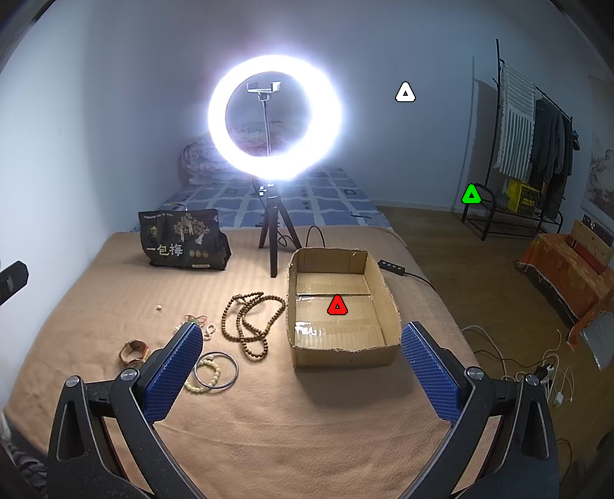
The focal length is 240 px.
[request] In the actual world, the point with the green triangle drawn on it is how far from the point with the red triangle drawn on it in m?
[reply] ~1.782m
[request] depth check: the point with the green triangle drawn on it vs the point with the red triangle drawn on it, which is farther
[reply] The point with the green triangle drawn on it
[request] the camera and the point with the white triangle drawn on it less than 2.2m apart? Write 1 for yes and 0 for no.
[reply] 1
